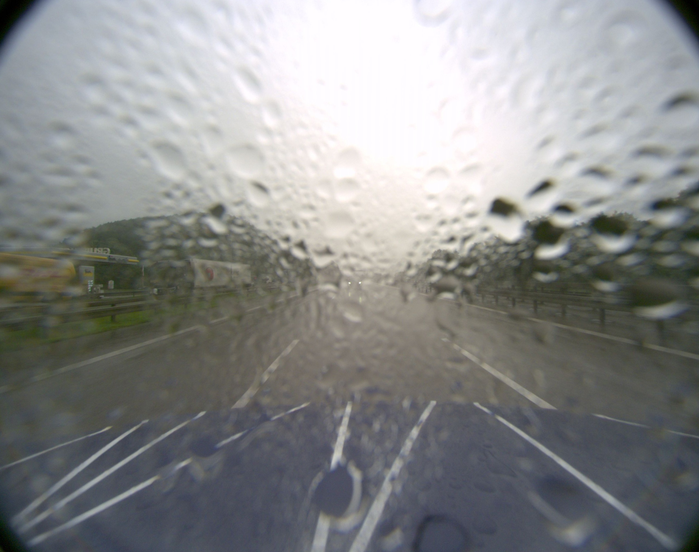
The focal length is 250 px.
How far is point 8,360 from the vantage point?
5.74 meters

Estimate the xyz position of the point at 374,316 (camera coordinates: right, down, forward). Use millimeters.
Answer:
(995, 1591, 10309)

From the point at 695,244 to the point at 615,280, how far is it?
8424 mm

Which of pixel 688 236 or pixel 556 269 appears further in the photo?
pixel 556 269

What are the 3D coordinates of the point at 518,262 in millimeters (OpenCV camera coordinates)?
(30634, -2916, 44925)

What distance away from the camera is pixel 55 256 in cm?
2629

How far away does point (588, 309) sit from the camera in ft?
23.9

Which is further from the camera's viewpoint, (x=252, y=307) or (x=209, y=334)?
(x=252, y=307)

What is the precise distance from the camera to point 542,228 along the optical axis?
132ft

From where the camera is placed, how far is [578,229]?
37.3 metres

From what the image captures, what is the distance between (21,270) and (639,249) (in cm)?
4929

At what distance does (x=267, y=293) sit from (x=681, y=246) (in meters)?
40.9

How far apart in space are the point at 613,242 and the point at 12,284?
57.9m

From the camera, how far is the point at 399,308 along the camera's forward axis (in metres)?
12.8

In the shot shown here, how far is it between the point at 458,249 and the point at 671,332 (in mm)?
75753

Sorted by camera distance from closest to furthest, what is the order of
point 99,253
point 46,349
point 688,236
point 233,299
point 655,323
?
point 655,323 < point 46,349 < point 233,299 < point 688,236 < point 99,253

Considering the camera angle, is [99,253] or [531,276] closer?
[99,253]

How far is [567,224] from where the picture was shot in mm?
37540

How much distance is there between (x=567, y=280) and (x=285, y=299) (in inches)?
1519

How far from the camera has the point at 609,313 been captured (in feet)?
22.0

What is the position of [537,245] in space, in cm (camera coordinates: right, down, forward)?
(2947, -524, 3875)

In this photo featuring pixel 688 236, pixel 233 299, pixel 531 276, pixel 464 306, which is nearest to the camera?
pixel 464 306

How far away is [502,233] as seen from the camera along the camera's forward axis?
50.5m
